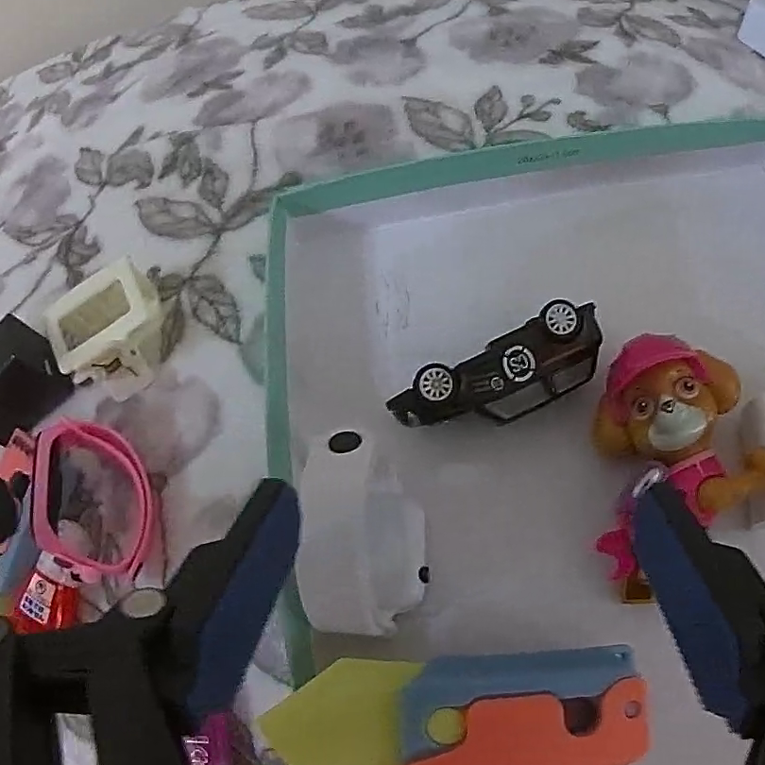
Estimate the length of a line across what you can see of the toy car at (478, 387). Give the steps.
Real size: about 6.9 cm
Edges: (406, 424), (599, 326)
Apparent size = sqrt((599 - 406)^2 + (424 - 326)^2) = 216 px
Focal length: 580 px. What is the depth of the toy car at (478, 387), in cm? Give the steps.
Distance = focal length * real size / apparent size = 580 * 6.9 / 216 = 18.5 cm
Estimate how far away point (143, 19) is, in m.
0.400
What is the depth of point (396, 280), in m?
0.233
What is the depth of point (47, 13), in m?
0.369
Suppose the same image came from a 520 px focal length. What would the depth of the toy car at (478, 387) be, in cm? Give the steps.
Distance = focal length * real size / apparent size = 520 * 6.9 / 216 = 16.6 cm
